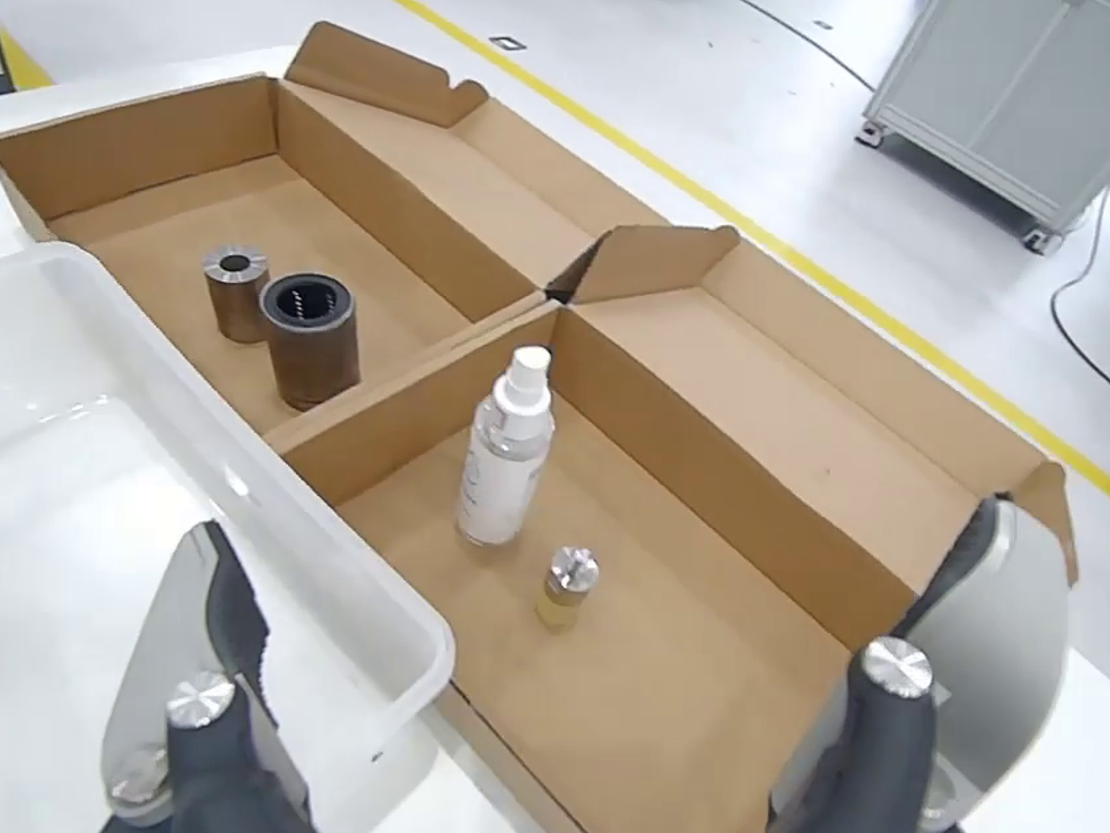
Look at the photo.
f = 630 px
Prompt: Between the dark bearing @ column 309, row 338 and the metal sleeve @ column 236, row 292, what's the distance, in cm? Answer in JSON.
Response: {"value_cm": 8.0}

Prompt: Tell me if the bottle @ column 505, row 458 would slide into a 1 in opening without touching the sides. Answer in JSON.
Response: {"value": false}

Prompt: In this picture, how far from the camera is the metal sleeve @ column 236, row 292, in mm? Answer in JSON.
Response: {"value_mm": 380}

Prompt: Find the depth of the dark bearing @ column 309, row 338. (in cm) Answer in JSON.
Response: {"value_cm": 34.7}

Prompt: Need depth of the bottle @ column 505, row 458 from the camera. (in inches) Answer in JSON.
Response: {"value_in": 12.2}

